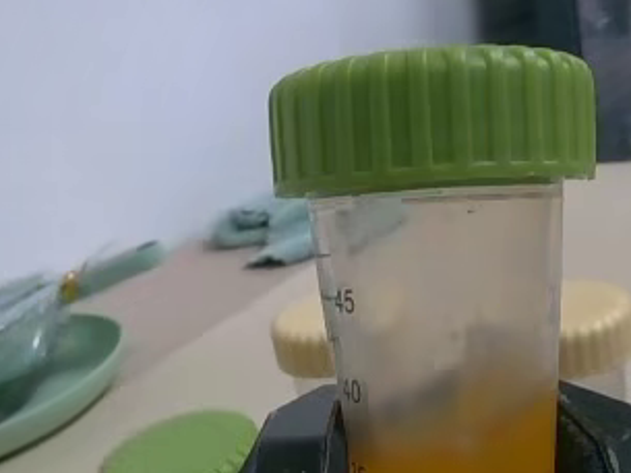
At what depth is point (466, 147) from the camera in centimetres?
7.4

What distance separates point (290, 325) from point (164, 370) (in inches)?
12.55

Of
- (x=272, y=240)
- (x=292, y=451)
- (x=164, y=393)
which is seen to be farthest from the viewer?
(x=272, y=240)

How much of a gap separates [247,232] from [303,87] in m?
0.688

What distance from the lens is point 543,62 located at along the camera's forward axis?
0.077m

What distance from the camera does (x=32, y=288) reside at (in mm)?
533

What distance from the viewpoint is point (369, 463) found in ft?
0.278

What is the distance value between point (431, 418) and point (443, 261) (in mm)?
16

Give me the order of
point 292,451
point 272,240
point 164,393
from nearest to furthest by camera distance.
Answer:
point 292,451, point 164,393, point 272,240

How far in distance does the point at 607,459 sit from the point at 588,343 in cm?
10.4

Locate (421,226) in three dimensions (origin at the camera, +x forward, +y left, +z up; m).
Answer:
(0.079, -0.010, 0.001)

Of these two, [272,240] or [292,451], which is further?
[272,240]

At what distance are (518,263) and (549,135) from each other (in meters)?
0.013

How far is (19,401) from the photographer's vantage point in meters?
0.480

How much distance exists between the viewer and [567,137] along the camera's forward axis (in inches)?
3.08

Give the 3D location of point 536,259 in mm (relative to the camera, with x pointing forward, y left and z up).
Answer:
(81, -22, -2)

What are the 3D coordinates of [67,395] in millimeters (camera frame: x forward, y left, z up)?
(457, 138, -90)

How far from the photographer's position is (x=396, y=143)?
0.075 metres

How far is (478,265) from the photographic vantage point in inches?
3.11

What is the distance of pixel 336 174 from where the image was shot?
78mm

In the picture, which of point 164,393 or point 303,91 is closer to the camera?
point 303,91
